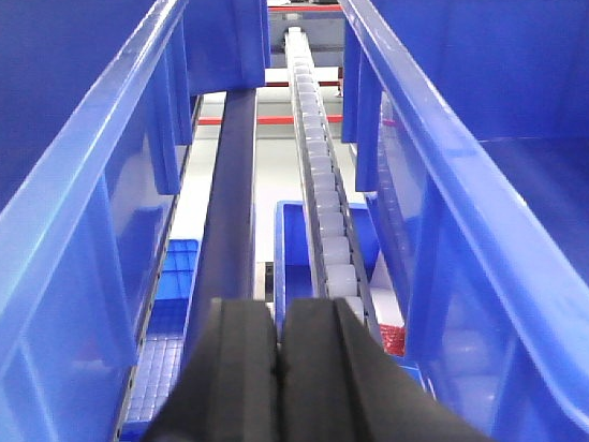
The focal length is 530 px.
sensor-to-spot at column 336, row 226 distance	477 millimeters
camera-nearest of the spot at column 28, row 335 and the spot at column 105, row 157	The spot at column 28, row 335
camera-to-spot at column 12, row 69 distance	524 millimeters
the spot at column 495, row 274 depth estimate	163 millimeters
